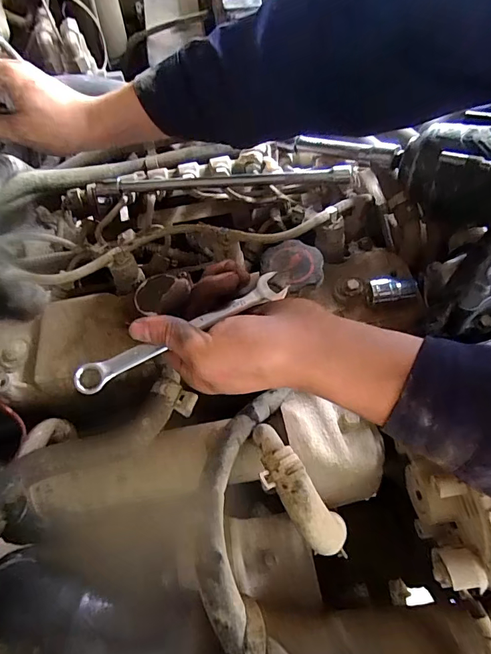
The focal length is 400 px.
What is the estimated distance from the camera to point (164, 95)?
36.0cm

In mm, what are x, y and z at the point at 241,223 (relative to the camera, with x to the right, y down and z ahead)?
(-5, -124, 474)

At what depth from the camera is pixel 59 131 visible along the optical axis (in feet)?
1.23

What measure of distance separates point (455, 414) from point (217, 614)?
0.17 m

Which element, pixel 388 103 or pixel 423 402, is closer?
pixel 423 402

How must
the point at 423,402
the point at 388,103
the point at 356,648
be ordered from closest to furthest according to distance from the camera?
the point at 423,402 → the point at 356,648 → the point at 388,103

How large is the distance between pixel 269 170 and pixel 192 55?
5.17 inches

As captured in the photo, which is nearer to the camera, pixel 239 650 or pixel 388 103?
pixel 239 650

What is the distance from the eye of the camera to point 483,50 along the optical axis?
0.976ft

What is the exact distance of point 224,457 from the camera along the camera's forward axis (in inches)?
11.57

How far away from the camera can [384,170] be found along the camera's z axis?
40.1 centimetres

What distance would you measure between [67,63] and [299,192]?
39.7 cm

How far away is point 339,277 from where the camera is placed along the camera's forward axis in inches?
14.81

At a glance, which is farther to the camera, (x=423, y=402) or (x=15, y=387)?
(x=15, y=387)

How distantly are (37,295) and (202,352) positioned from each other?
10.53 inches

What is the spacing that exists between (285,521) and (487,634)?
15.8 centimetres

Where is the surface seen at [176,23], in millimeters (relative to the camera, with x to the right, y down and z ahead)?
(-107, -470, 617)

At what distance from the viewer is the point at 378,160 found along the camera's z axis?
15.63 inches

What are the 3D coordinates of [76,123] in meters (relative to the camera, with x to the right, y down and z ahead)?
(-0.158, -0.190, 0.372)

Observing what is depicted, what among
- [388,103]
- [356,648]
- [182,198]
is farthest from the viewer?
[182,198]

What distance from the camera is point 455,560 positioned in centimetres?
27.0

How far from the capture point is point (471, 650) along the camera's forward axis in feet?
0.85

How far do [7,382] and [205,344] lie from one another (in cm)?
21.3
